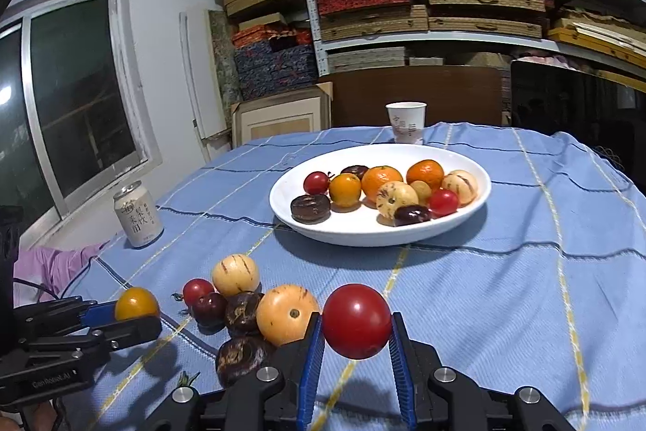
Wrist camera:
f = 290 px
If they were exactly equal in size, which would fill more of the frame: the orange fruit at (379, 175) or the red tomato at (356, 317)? the red tomato
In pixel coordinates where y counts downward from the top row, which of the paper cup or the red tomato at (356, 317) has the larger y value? the red tomato
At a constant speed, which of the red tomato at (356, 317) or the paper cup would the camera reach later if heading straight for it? the paper cup
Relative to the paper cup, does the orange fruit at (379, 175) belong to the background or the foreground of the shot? the foreground
